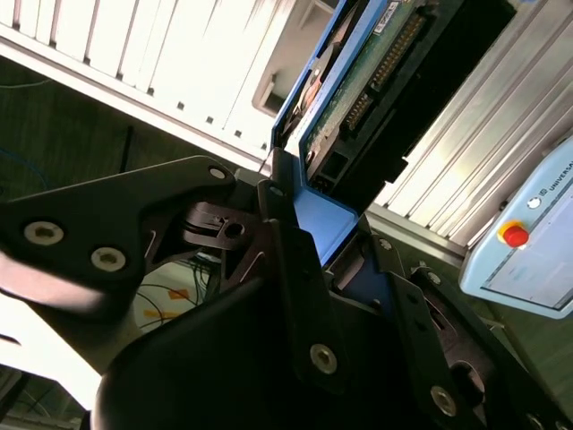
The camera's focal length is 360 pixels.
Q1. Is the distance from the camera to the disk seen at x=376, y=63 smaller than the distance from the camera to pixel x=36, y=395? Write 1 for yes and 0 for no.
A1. 1

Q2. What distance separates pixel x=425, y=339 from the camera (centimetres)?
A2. 8.5 cm.

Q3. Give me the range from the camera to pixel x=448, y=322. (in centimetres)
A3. 10.9 cm.

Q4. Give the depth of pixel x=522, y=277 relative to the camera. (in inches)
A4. 21.4 in.

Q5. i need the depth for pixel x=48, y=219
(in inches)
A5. 2.7 in.

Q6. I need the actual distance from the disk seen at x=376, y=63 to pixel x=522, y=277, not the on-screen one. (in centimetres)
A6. 56.8 cm.

